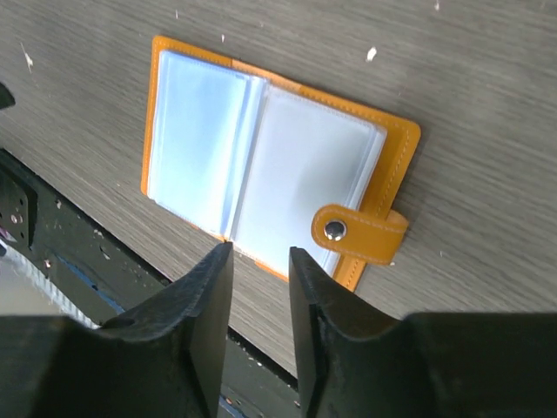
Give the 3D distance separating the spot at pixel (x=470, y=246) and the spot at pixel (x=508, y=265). 1.6 cm.
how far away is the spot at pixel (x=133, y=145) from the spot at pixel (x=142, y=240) 7.3 cm.
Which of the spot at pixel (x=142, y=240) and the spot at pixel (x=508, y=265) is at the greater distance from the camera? The spot at pixel (x=142, y=240).
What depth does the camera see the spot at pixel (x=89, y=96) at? 26.5 cm.
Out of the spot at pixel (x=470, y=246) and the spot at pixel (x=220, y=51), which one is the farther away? The spot at pixel (x=220, y=51).
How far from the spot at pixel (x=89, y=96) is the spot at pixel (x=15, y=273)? 27.2 cm.
